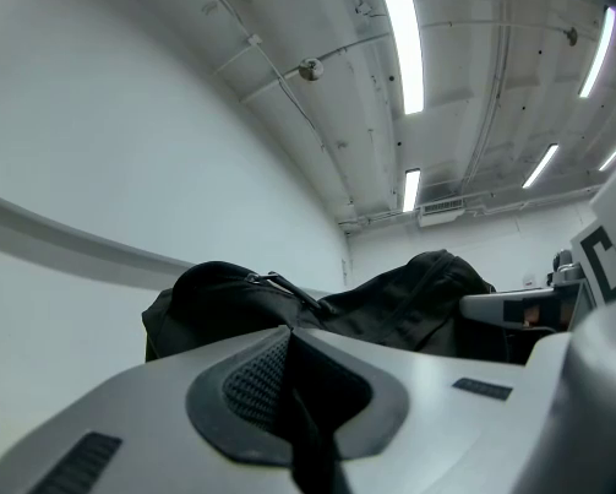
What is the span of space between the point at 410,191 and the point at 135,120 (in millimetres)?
3002

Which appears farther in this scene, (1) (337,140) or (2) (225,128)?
(1) (337,140)

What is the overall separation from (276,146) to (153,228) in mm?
1621

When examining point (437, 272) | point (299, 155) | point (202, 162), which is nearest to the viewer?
point (437, 272)

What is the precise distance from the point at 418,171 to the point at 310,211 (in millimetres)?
1470

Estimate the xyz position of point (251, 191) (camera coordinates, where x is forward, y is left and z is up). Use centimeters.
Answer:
(134.0, 42.9, 42.7)

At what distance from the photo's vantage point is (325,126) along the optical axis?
6.508 ft

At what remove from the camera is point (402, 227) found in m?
3.899

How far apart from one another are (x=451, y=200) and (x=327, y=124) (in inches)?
103.24

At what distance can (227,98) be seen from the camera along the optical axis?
3.890 ft

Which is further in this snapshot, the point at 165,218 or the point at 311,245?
the point at 311,245

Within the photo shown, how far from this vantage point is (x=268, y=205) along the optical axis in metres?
1.526

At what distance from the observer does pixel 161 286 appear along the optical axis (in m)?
0.717

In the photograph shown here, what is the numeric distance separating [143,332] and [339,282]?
2.820m

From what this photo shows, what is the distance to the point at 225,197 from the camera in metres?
1.079

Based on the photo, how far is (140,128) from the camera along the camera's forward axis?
57.1 centimetres

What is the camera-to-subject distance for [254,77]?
46.69 inches

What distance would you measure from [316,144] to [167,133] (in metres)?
1.612

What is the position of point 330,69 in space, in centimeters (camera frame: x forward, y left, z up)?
(135.4, -26.2, 169.5)

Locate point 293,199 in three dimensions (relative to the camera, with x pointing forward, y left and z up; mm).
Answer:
(2006, 158, 532)

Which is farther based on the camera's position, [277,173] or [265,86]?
[277,173]

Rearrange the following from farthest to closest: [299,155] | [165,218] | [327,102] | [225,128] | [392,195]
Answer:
[392,195] → [299,155] → [327,102] → [225,128] → [165,218]

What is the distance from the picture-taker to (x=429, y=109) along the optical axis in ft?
5.767
